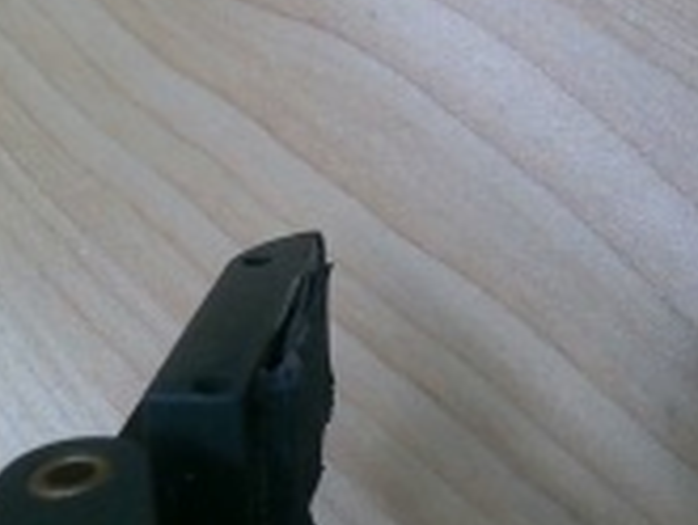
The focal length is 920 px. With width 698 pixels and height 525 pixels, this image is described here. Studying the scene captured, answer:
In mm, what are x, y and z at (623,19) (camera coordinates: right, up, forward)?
(41, 37, 133)

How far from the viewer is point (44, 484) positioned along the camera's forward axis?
0.067 m

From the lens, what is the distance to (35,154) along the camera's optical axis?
149 millimetres

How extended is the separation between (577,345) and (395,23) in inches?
2.31

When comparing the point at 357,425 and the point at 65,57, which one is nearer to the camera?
the point at 357,425

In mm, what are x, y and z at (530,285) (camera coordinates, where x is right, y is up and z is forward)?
(25, -3, 121)

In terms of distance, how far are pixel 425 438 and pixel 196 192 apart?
0.051 meters

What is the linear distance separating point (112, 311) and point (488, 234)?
0.054 m

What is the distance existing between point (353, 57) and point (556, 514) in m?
0.074

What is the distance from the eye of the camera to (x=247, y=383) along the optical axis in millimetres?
70

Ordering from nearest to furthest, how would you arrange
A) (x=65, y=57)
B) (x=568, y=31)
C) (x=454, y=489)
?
(x=454, y=489) < (x=568, y=31) < (x=65, y=57)

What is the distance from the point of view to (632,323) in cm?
11.6

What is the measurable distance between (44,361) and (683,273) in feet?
0.291

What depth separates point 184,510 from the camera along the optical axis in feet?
0.231

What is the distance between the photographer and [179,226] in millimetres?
138

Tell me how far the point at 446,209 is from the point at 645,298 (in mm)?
30

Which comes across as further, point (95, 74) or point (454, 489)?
point (95, 74)

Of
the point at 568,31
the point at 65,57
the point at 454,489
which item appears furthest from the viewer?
the point at 65,57

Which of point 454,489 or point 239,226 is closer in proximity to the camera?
point 454,489

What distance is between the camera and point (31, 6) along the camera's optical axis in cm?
16.1

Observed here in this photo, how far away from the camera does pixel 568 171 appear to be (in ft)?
0.415

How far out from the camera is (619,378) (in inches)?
4.49

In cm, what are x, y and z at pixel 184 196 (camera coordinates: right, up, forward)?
(-2.4, 1.0, 14.0)
